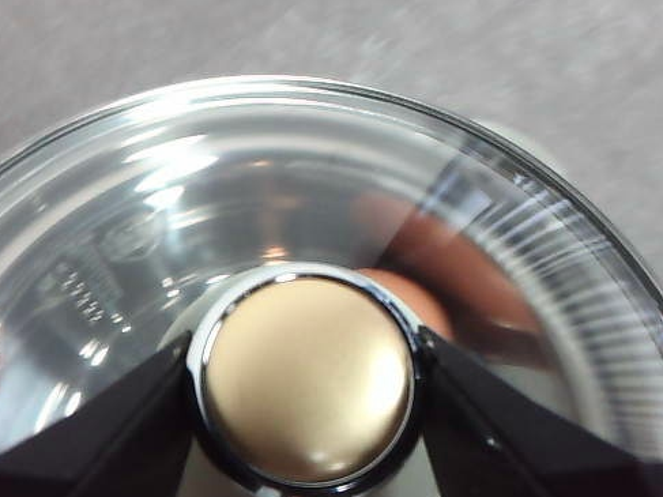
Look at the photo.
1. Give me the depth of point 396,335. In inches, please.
Looks like 4.5 in.
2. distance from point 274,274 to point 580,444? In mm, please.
Just about 59 mm.
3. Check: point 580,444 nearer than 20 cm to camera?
yes
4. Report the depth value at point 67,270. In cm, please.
20.0 cm from the camera.
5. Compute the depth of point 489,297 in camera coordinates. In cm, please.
Roughly 20.6 cm from the viewpoint.
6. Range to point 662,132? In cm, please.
41.8 cm from the camera.
